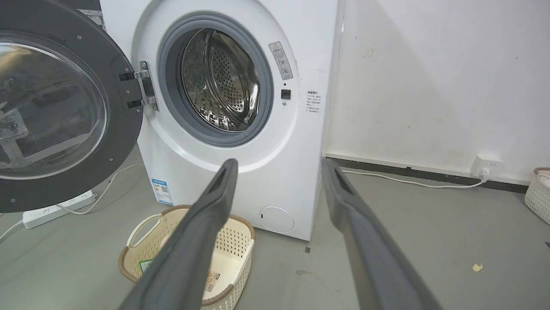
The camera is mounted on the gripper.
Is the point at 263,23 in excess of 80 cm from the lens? no
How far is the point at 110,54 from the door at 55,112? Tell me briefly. About 17.9 cm, straight-line.
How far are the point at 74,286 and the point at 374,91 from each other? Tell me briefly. Somewhere around 123.5 cm.
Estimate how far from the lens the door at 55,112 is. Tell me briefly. 43.3 cm.
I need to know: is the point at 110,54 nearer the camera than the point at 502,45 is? yes
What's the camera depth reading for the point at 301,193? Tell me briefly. 58.5 cm.
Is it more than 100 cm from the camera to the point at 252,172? no
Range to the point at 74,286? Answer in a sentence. The depth is 55.9 cm.
